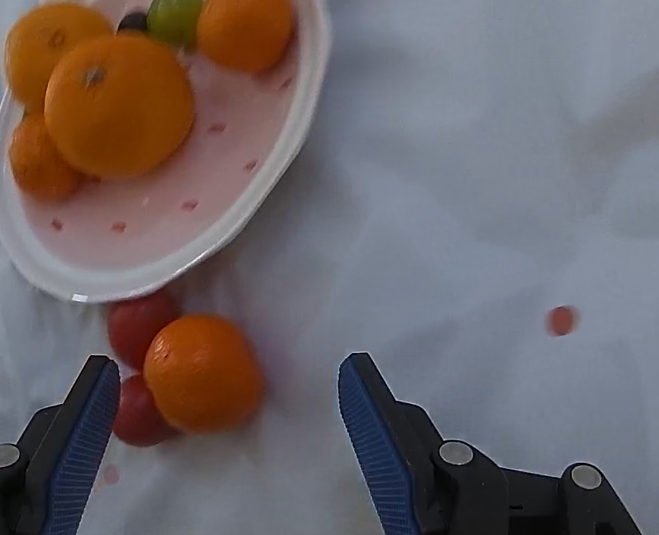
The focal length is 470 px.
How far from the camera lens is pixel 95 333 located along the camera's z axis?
0.632ft

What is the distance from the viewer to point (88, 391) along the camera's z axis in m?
0.091

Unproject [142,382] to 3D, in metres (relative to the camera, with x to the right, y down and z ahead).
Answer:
(-0.071, 0.046, 0.167)

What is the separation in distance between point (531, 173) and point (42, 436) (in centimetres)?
15.3

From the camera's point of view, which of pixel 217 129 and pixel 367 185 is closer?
pixel 367 185

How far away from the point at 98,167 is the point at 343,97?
0.101 meters

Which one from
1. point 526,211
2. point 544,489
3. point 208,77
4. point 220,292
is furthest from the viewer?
point 208,77

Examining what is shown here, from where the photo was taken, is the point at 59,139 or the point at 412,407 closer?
the point at 412,407

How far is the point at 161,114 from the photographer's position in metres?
0.163

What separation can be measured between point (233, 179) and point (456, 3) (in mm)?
112

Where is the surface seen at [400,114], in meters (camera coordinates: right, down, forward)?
(0.026, -0.053, 0.157)

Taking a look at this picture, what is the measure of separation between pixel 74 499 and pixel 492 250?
0.133 meters

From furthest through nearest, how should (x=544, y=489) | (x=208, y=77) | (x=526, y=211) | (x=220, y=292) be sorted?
1. (x=208, y=77)
2. (x=220, y=292)
3. (x=526, y=211)
4. (x=544, y=489)

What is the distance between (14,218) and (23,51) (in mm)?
85

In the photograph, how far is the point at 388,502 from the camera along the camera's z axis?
83 mm

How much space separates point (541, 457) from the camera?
0.416 ft

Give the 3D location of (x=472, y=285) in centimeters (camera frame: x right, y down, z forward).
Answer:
(4.6, 0.6, 14.4)

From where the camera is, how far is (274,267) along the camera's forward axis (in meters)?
0.166

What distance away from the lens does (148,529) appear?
164mm

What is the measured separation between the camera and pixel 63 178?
186 mm

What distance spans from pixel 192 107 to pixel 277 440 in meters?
0.135

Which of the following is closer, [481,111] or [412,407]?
[412,407]

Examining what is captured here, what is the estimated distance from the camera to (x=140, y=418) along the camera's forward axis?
162 millimetres
